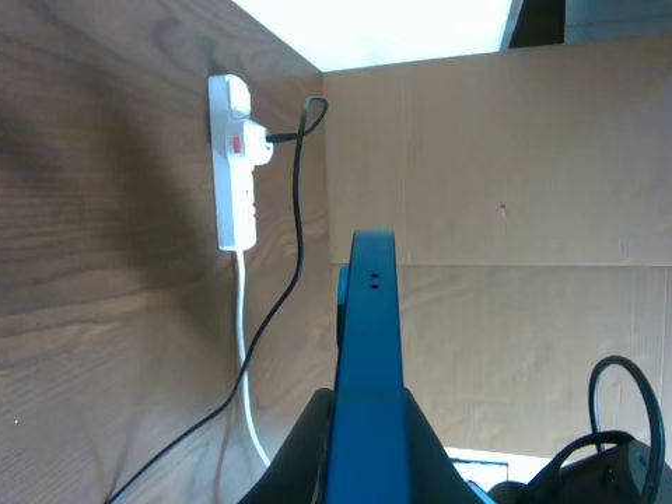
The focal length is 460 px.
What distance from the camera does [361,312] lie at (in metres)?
0.100

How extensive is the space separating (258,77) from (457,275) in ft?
1.760

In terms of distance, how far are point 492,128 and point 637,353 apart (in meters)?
0.508

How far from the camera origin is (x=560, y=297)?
2.832ft

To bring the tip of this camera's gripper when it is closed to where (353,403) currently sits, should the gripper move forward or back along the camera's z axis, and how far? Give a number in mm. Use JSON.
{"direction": "back", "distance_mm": 17}

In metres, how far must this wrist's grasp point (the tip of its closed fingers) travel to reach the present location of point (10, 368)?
0.296

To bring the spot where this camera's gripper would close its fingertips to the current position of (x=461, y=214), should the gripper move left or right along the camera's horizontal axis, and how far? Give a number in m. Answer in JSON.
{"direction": "right", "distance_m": 0.248}

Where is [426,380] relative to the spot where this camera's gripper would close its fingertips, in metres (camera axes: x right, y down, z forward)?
(0.194, 0.244, 0.885)

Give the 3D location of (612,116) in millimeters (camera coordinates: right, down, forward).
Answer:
(491, -240, 784)

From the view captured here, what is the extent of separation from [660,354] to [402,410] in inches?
37.97

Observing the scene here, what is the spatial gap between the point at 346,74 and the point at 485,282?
0.507 m

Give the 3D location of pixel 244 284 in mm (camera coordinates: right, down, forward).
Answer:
(-117, 42, 589)

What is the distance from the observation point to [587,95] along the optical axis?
2.595 ft

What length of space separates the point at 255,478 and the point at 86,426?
1.159ft

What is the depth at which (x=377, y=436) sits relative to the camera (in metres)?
0.071

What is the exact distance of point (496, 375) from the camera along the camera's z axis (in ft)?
3.042

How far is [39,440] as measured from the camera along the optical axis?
318 millimetres

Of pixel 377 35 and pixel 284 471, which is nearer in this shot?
pixel 284 471

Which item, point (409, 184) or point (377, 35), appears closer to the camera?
point (377, 35)

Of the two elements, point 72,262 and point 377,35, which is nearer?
point 72,262

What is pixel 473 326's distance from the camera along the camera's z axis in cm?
92.8

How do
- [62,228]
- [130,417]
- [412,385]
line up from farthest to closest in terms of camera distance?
[412,385] > [130,417] > [62,228]

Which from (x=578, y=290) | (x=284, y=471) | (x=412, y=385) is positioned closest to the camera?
(x=284, y=471)

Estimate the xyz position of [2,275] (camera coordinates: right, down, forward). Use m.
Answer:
(-0.211, 0.015, 0.293)

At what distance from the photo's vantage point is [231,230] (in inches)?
21.41

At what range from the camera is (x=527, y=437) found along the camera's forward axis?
0.922 m

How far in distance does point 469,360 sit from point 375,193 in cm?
40.0
